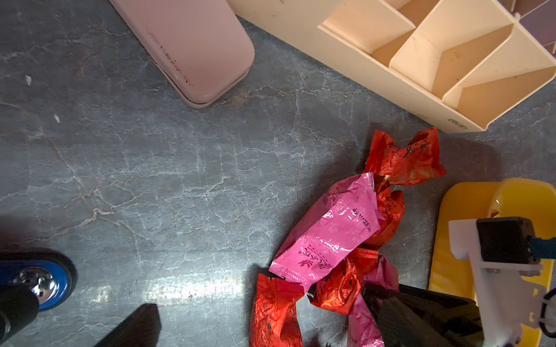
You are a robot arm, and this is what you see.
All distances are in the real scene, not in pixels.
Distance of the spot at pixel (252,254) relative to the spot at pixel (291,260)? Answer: approximately 4.0 centimeters
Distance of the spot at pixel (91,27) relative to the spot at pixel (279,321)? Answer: approximately 28.0 centimeters
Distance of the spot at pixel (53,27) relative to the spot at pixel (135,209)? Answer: approximately 13.9 centimeters
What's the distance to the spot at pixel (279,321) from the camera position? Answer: approximately 21.6 centimeters
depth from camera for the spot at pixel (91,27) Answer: approximately 17.7 centimeters
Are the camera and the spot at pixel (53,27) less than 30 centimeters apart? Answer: yes
